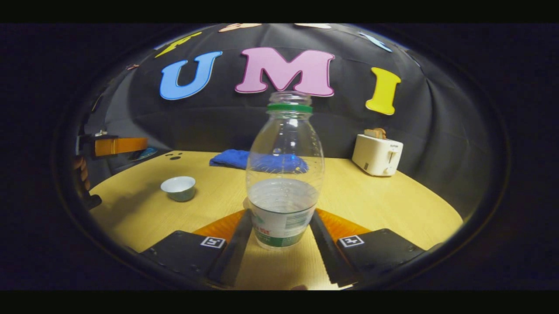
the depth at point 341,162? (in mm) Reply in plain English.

The distance from the camera to point 341,162 is 553 millimetres.

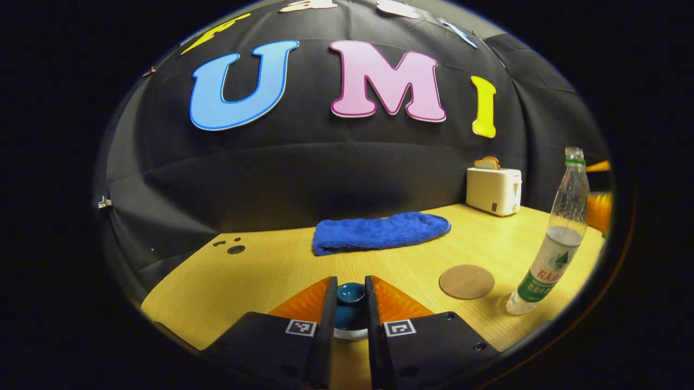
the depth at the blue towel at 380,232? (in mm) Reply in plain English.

The distance from the camera to the blue towel at 380,232 is 407 millimetres.

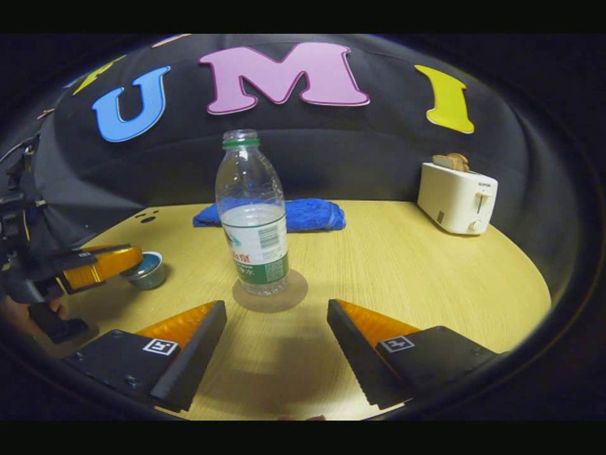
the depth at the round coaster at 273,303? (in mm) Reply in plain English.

The distance from the camera to the round coaster at 273,303 is 210 millimetres.

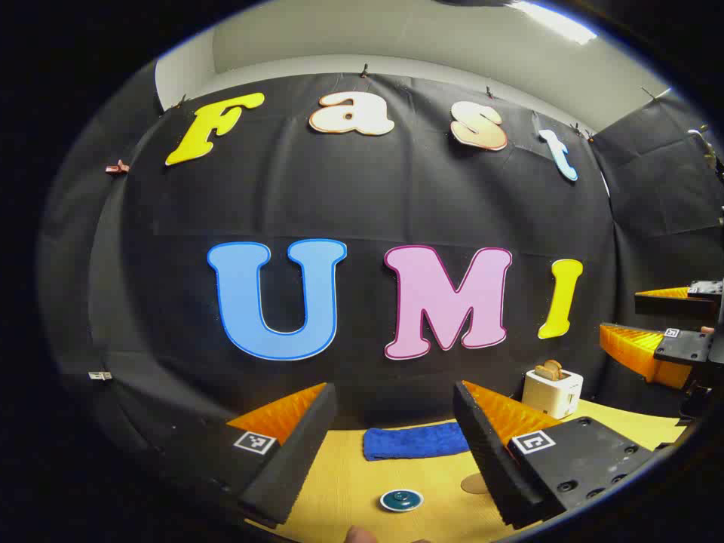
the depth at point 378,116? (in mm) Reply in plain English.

The distance from the camera to point 378,116 is 564 millimetres.

